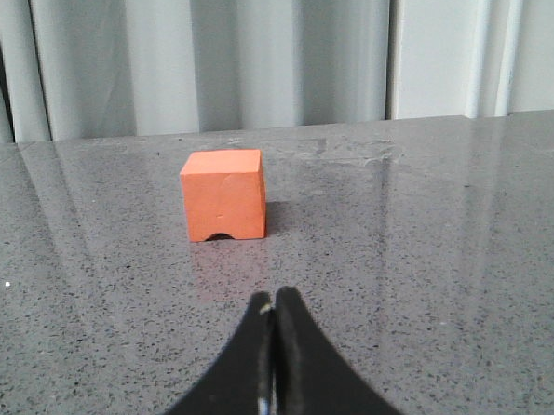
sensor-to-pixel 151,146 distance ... 25.9 inches.
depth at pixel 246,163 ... 14.6 inches.
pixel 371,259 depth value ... 13.3 inches.
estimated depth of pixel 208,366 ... 9.6 inches.
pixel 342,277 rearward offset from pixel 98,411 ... 3.9 inches.
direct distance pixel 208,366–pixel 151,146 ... 18.5 inches.
